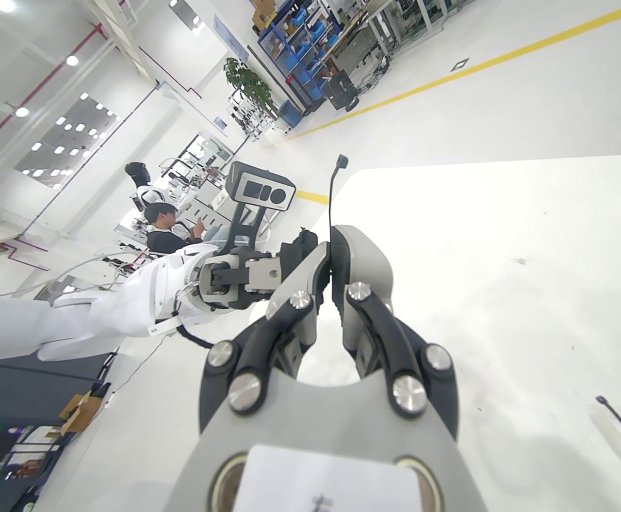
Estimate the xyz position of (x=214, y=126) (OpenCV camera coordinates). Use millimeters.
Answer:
(-2818, -2780, 5298)

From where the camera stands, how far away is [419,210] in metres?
0.441

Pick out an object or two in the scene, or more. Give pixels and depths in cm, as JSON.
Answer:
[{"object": "potted plant", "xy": [247, 83], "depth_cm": 430.8}]

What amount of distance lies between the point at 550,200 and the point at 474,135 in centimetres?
140.5

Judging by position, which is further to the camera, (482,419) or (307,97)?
(307,97)

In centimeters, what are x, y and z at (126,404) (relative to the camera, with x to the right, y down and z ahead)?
(-241.0, 195.7, 256.3)

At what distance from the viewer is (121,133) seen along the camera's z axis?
15.271 feet

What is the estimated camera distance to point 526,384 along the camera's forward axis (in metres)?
0.219

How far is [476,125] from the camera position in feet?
4.689

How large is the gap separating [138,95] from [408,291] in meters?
7.106

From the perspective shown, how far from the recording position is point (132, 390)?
8.805 feet

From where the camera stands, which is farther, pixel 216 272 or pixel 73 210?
pixel 73 210

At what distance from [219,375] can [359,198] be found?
1.905ft

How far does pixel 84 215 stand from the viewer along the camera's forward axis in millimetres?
4527

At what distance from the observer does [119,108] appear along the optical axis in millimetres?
4734

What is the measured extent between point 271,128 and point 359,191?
216.69 inches

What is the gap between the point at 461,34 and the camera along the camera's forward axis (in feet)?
7.409

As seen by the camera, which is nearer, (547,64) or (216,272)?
(216,272)
